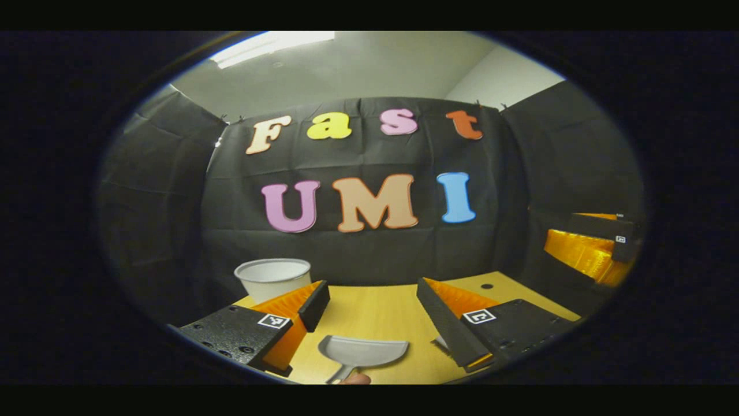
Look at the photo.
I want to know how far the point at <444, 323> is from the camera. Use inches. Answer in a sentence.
From the viewpoint of this photo, the point at <444, 323> is 3.1 inches away.

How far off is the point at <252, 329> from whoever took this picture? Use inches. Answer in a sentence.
Seen from the camera, the point at <252, 329> lies at a depth of 2.1 inches.

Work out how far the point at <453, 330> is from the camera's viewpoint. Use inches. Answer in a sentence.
The point at <453, 330> is at a depth of 2.5 inches.

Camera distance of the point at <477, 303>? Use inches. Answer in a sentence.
The point at <477, 303> has a depth from the camera of 3.4 inches.

